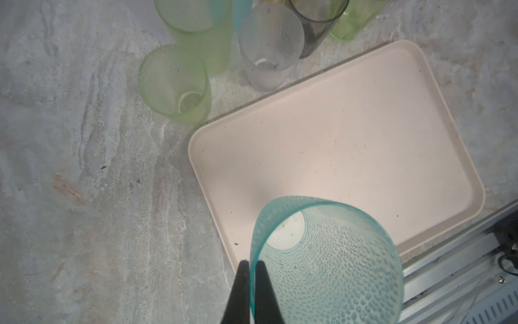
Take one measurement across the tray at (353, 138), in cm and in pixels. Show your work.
Actual size ≈ 38.7 cm
Opposite edges: (216, 227), (453, 122)
Size in pixels = √((453 − 216)² + (227 − 122)²) = 259 px
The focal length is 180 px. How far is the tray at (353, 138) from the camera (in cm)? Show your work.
Distance from the camera = focal length × actual size / size in pixels = 180 × 38.7 / 259 = 26.9 cm
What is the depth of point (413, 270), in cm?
27.3
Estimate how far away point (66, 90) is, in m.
0.268
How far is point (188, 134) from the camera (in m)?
0.271
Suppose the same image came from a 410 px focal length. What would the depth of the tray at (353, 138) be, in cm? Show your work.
Distance from the camera = focal length × actual size / size in pixels = 410 × 38.7 / 259 = 61.3 cm
